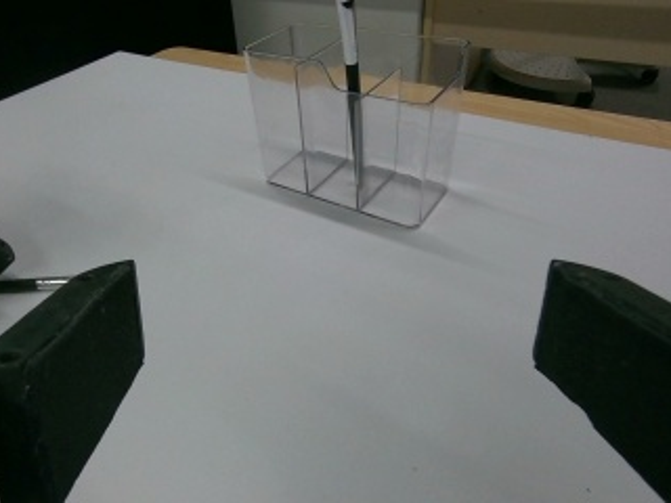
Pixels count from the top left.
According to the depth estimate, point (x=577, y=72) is 173.5 cm from the camera.
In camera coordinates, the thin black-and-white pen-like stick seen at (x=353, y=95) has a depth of 26.0 cm.
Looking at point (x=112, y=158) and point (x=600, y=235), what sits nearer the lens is point (x=600, y=235).
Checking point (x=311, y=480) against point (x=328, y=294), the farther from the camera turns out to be point (x=328, y=294).
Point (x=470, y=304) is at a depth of 25.3 cm.
